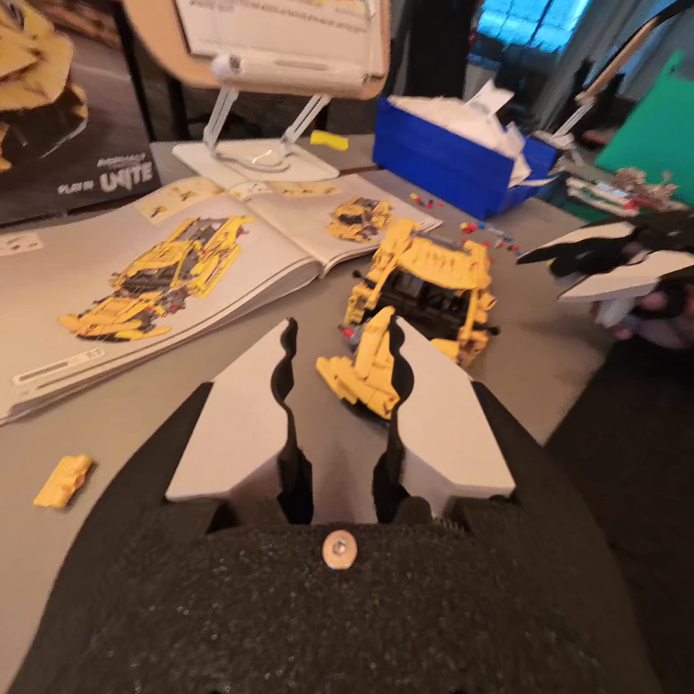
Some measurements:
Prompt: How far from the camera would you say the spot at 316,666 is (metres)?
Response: Roughly 0.038 metres.

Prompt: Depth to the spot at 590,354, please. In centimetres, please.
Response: Maybe 32.6 centimetres.

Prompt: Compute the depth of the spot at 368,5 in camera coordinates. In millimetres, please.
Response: Roughly 378 millimetres from the viewpoint.

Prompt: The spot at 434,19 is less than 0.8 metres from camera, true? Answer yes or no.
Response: No

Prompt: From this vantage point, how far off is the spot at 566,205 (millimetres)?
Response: It's about 682 millimetres away.

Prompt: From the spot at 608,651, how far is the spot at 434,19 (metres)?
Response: About 1.639 metres apart.

